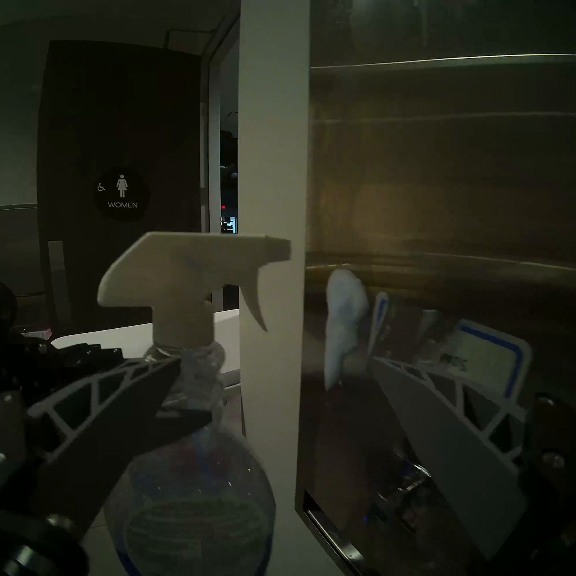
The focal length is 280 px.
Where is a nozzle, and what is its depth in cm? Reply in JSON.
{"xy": [191, 266], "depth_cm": 15.0}
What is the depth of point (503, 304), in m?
0.106
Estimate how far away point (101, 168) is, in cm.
141.4
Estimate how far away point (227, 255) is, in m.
0.155
